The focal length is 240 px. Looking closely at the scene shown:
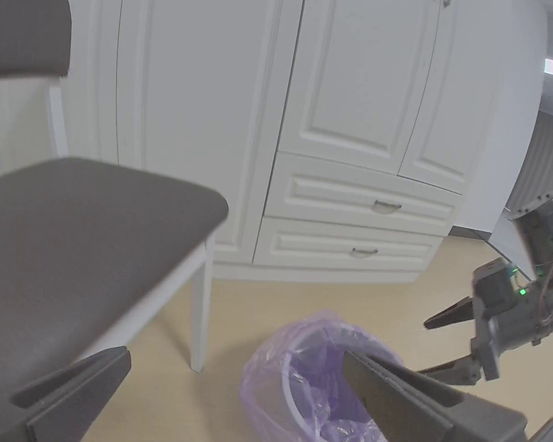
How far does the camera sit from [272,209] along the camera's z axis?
0.669m

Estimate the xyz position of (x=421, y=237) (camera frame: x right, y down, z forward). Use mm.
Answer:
(576, 59, 870)

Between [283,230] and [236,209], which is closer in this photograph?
[236,209]

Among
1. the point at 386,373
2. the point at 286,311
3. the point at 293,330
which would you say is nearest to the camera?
the point at 386,373

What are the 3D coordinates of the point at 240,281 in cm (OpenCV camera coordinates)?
(-12.2, 20.9, 78.6)

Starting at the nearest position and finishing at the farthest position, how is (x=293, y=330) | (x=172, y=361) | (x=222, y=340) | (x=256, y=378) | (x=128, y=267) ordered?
(x=128, y=267) → (x=256, y=378) → (x=293, y=330) → (x=172, y=361) → (x=222, y=340)

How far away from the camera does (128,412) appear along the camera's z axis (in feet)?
1.072

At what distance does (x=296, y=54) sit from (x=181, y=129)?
1.049 ft

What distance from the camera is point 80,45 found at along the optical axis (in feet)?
1.121

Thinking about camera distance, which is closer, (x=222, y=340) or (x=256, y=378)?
(x=256, y=378)

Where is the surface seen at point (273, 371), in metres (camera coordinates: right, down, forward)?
(0.002, 0.218, 0.303)

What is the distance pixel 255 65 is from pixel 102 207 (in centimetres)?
46.0

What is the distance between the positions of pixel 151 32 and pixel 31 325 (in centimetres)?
58.0

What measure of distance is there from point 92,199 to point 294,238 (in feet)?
1.954

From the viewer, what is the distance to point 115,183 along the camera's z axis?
25.7 centimetres

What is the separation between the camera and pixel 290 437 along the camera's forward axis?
24.7 cm

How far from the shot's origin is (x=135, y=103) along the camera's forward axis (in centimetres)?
44.9

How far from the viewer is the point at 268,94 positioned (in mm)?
519

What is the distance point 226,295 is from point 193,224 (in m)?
0.549

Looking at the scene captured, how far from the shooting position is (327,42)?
1.593ft

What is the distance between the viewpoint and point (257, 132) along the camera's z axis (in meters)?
0.556

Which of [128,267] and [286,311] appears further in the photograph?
[286,311]

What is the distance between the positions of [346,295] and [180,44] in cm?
91.8
